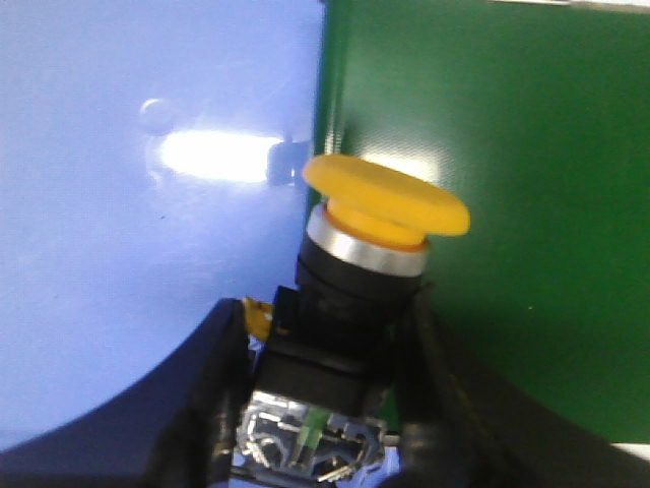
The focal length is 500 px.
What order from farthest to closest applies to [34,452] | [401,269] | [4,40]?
[4,40]
[401,269]
[34,452]

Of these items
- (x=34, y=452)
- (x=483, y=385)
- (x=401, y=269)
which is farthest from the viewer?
(x=401, y=269)

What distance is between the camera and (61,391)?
0.246 m

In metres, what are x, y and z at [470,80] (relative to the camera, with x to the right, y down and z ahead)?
(0.048, -0.046, 0.165)

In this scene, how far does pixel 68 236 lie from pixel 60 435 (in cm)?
19.1

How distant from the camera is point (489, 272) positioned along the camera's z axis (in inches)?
6.79

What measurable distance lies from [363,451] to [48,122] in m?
0.202

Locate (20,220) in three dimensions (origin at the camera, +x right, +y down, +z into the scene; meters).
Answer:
(-0.143, -0.001, 0.236)

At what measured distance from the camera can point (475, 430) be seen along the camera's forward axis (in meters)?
0.072

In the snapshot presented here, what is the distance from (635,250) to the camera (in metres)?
0.172

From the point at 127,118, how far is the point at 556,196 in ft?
0.605

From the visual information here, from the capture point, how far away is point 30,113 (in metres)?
0.230

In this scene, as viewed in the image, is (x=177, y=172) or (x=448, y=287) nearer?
(x=448, y=287)

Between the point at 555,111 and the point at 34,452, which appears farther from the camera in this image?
the point at 555,111

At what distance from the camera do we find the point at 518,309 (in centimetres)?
17.4

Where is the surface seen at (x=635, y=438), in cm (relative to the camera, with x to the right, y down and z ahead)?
(11.1, 7.8, 18.0)

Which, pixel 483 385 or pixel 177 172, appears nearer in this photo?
pixel 483 385

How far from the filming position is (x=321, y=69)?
0.188 m

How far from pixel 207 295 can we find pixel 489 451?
0.625 feet

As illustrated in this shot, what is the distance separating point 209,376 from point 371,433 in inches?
2.09

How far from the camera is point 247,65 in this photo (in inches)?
9.01

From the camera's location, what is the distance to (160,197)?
0.235 meters

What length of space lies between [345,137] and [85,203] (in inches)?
5.46
